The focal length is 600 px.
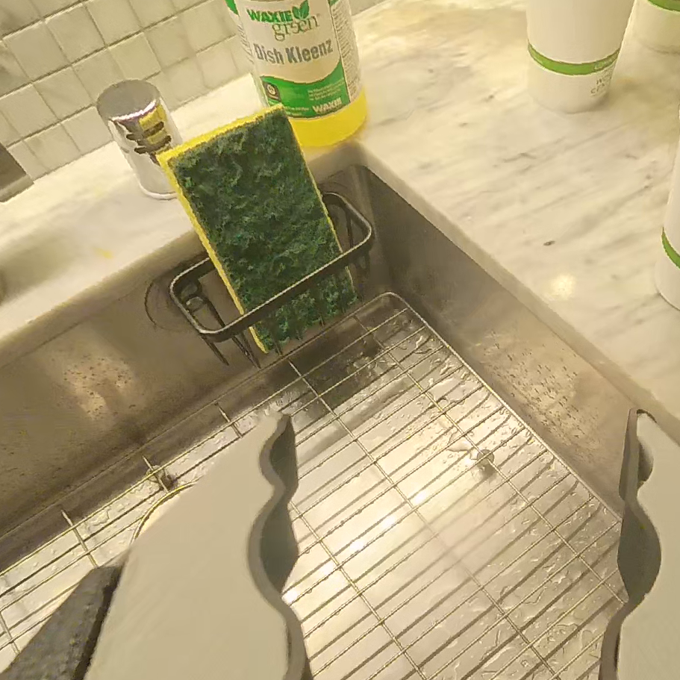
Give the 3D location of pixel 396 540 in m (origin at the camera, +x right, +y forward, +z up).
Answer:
(0.048, 0.485, -0.169)

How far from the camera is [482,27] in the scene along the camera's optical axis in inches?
22.42

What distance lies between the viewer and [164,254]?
488mm

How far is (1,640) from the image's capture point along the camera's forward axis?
0.507 metres

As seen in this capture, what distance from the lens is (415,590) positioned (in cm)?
45.4

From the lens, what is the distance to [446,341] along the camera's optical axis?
0.586 m

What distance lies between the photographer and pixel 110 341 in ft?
1.660

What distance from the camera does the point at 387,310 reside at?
0.622 m

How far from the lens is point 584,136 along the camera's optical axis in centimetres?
47.1

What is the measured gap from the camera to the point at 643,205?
420 mm

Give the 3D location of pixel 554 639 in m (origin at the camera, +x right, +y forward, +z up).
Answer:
(0.164, 0.404, -0.229)
